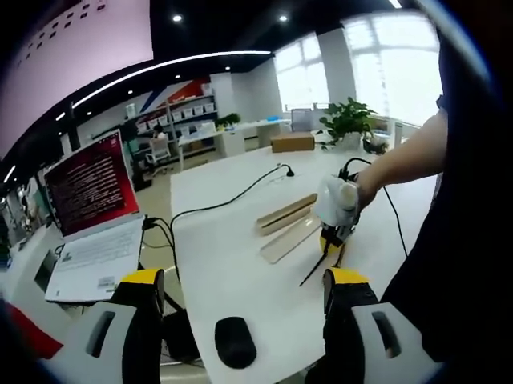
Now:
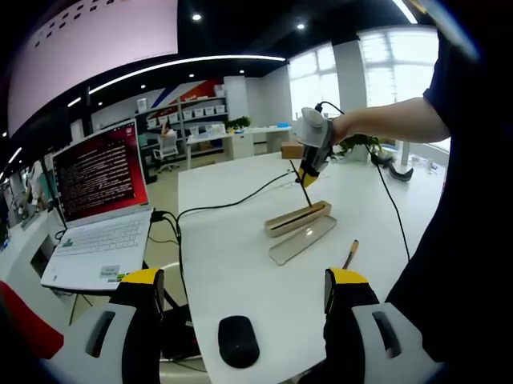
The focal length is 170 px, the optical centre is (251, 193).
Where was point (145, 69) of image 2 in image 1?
[130, 75]
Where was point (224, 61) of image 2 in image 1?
[208, 59]
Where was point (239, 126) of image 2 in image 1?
[229, 122]
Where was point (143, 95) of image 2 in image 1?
[132, 100]
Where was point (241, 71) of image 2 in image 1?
[227, 68]
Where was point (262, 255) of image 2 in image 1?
[254, 255]
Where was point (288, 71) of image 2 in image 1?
[274, 64]
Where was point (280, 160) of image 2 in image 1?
[270, 155]
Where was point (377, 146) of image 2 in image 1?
[368, 132]
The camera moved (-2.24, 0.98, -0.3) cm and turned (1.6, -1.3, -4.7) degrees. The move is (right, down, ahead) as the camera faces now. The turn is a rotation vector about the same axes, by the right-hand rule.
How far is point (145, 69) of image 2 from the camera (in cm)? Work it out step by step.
In image 1: (130, 75)
Lens distortion: too large to triangulate
Depth by eye ≈ 280.4 cm
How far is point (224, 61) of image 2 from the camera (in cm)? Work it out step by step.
In image 1: (208, 59)
Lens distortion: too large to triangulate
Depth by eye ≈ 384.3 cm
